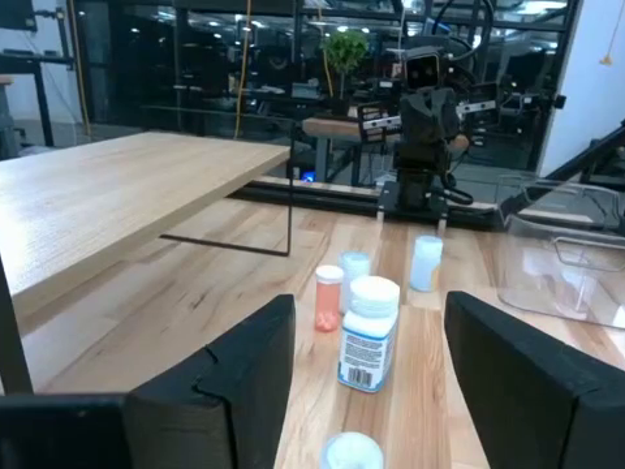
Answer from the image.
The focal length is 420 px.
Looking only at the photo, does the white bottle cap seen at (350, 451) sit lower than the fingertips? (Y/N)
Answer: Y
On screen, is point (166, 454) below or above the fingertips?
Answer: below
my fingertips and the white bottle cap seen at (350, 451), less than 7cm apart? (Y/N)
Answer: N
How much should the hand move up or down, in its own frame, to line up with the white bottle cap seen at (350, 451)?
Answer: down 11.7cm
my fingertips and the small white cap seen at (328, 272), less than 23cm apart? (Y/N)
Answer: N
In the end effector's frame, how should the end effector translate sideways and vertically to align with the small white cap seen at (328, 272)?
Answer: left 1.3cm / down 11.0cm
